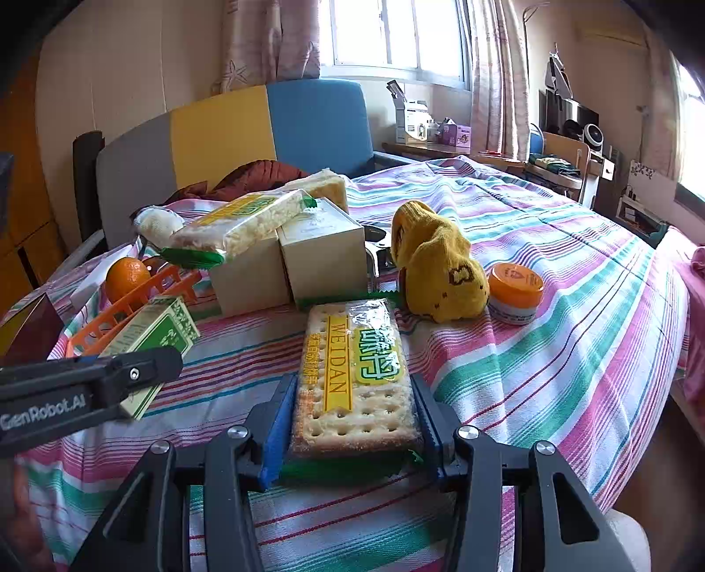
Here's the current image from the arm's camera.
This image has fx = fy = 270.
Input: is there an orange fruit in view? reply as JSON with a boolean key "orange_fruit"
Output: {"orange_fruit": true}
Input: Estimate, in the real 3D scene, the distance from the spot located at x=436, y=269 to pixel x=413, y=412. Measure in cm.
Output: 7.6
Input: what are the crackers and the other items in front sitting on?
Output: a cloth-covered surface, looks like a bed
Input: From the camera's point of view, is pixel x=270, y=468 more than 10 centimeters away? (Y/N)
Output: N
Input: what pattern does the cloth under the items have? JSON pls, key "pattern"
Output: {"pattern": "multicolored stripes"}
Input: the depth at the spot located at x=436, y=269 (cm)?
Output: 13.7
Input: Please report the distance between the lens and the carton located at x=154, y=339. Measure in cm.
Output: 11.6
